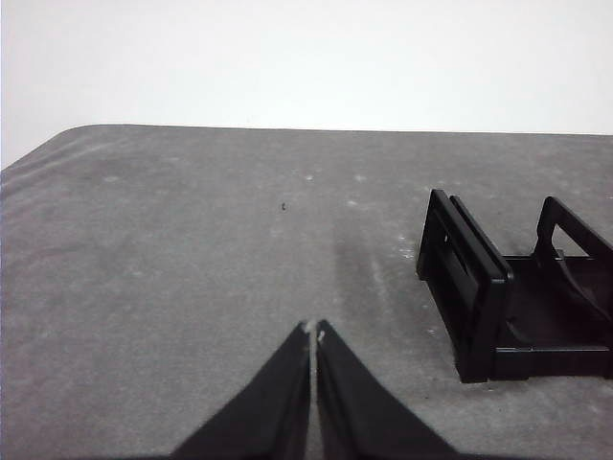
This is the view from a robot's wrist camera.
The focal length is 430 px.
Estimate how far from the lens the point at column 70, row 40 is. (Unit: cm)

The depth is 64.8 cm.

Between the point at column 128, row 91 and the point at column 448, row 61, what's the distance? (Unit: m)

Close to 0.499 m.

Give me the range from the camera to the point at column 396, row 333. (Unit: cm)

It's 30.9 cm away.

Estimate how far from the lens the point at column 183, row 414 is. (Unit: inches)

I'd say 9.8 in.

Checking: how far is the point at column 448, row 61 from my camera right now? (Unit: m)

0.672 m.

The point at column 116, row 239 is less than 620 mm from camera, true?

yep

